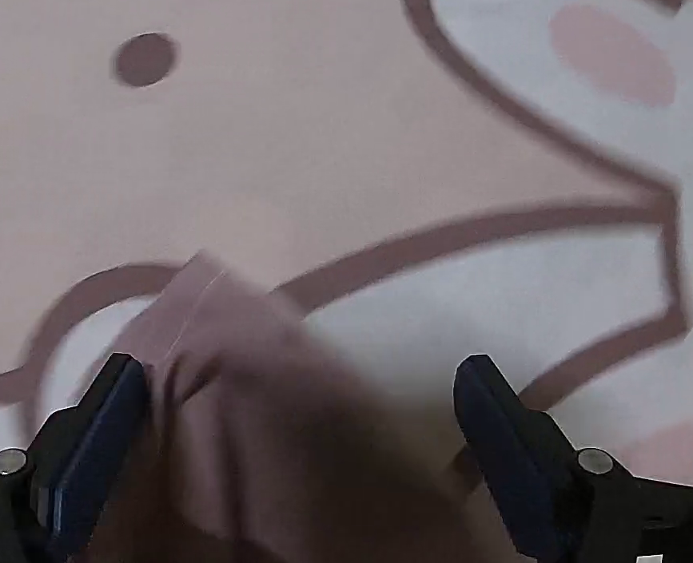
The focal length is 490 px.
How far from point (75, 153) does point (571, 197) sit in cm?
16.8

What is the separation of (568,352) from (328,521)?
0.287ft

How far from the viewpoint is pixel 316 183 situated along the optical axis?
0.147m

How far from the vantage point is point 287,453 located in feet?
0.389

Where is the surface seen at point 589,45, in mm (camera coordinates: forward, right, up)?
(161, 99, 90)

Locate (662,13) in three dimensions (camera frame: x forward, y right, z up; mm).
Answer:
(167, 150, 116)

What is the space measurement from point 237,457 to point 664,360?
0.465 ft

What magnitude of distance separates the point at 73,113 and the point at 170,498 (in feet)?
0.425

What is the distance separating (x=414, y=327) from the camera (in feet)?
0.467

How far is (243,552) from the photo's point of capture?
112 millimetres

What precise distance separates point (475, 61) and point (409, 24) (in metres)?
0.027

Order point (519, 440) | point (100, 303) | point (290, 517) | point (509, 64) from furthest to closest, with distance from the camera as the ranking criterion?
point (509, 64) > point (100, 303) > point (290, 517) > point (519, 440)

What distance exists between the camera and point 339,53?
153 millimetres

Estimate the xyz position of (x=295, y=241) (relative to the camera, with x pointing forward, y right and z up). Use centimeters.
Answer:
(14.4, -1.5, 1.2)

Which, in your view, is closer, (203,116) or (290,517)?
(290,517)

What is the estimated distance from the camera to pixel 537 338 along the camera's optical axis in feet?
0.472

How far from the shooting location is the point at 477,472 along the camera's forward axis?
13.6cm

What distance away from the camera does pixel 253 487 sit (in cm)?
11.6

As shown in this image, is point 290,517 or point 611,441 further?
point 611,441

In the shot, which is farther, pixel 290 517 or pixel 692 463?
pixel 692 463

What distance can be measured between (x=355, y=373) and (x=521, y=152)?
89 millimetres

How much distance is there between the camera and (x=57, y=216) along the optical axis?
14.0 cm

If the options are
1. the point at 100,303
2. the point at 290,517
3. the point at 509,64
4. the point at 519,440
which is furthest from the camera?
the point at 509,64
